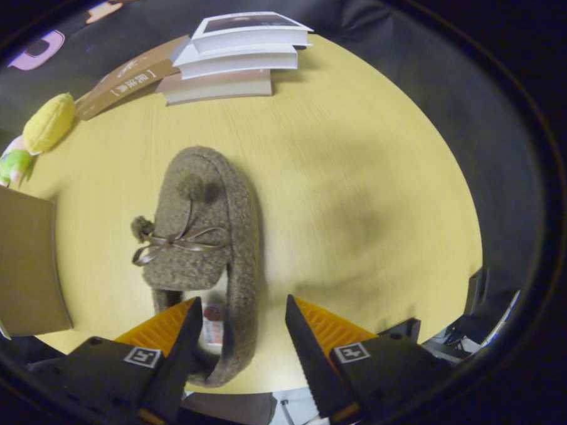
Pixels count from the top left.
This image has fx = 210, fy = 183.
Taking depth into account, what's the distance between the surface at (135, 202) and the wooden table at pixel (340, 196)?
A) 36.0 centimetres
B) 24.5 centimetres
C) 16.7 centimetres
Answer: B) 24.5 centimetres
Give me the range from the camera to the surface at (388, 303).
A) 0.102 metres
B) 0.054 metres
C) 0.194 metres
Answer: C) 0.194 metres
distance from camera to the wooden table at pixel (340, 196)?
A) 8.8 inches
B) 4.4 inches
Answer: A) 8.8 inches
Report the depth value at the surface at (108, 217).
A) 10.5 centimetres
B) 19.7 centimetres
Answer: B) 19.7 centimetres
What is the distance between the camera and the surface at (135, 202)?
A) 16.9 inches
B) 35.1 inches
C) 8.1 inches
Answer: C) 8.1 inches
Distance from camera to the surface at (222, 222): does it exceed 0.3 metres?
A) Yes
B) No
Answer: B) No
